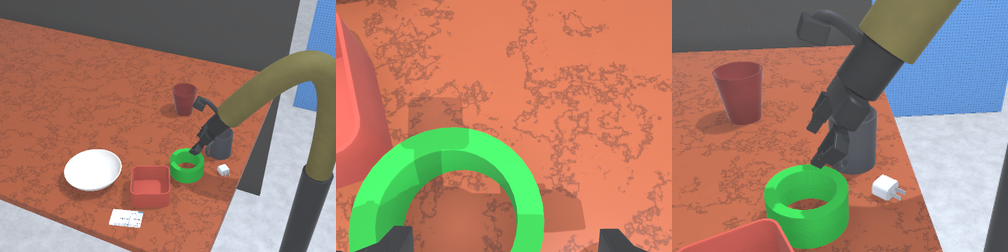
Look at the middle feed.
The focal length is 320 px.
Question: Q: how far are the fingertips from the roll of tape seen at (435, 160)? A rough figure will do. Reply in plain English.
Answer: 0.09m in a straight line.

